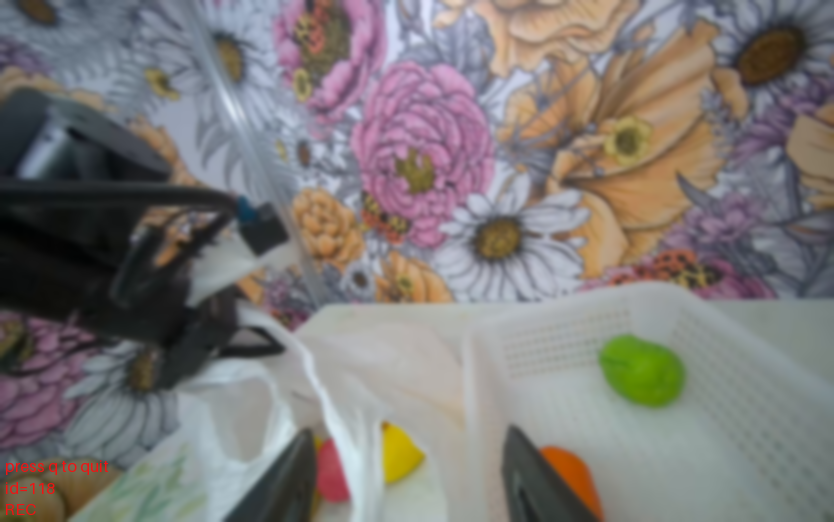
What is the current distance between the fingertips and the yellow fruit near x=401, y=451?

30.9 cm.

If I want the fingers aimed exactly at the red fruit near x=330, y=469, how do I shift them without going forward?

The offset is 9.1 cm left and 26.7 cm down.

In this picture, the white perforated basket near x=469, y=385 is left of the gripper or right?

Right, no doubt.

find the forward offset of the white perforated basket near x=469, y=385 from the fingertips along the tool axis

17.7 cm forward.

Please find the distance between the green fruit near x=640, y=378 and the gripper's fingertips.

That's about 34.0 cm.

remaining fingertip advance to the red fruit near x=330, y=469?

15.7 cm from the fingertips.

